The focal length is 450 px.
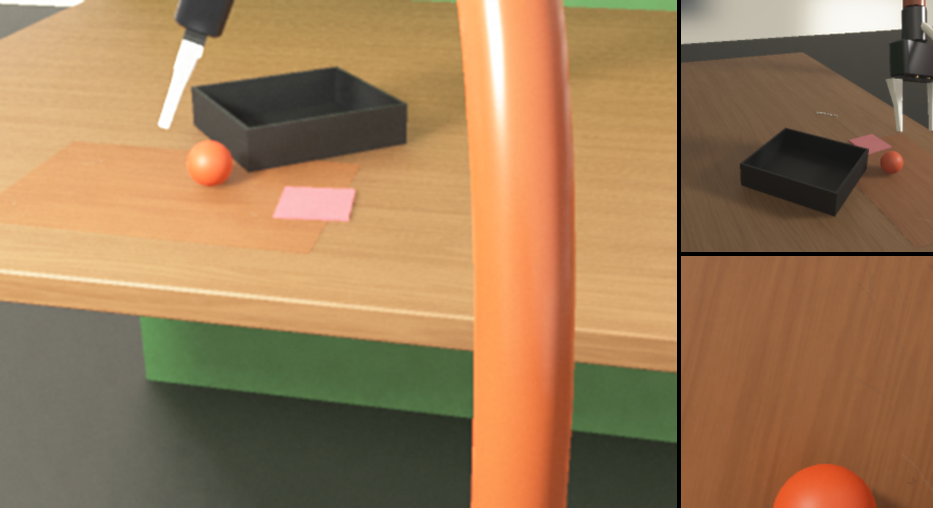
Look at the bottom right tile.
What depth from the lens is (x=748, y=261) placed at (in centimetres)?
19.8

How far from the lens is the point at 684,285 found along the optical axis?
194mm

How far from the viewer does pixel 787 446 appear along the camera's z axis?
7.90 inches

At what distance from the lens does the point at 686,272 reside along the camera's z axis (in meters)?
0.194
